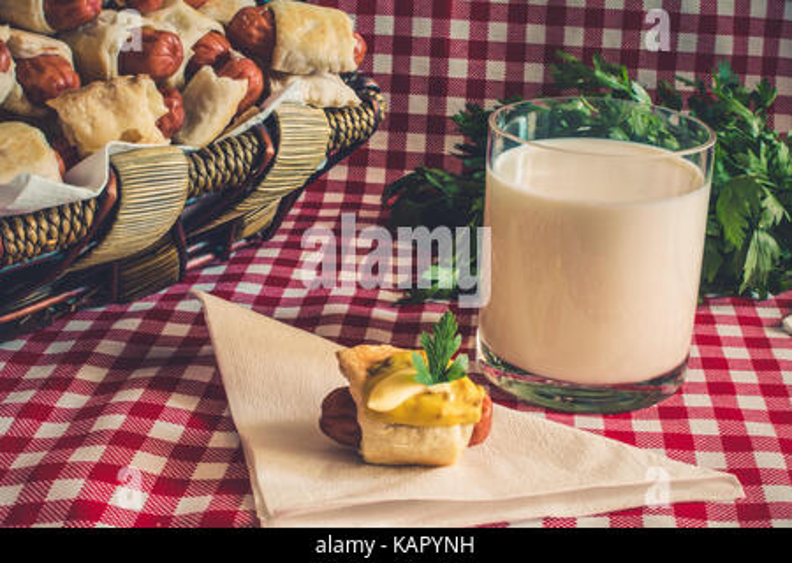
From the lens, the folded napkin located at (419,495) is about 48.2 centimetres away.
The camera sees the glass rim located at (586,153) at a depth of 49.7 centimetres.
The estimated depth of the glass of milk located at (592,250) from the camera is 51.5 centimetres.
